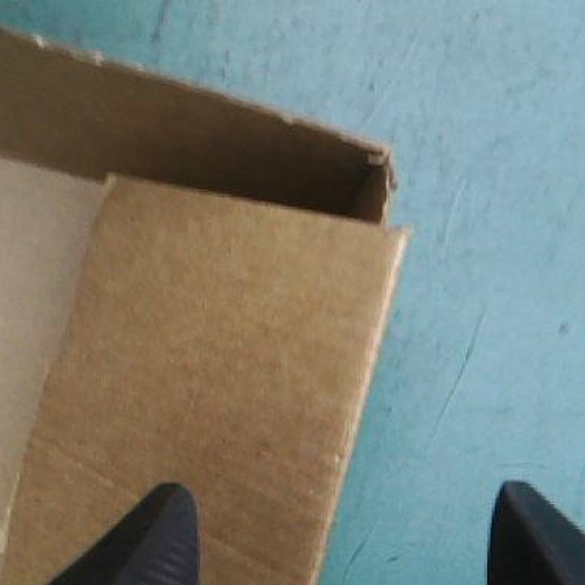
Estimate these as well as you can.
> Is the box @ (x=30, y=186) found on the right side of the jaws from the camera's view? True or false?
false
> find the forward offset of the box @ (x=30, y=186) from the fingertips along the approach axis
approx. 16.6 centimetres
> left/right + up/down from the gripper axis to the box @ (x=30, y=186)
left: 10.6 centimetres / up: 2.7 centimetres
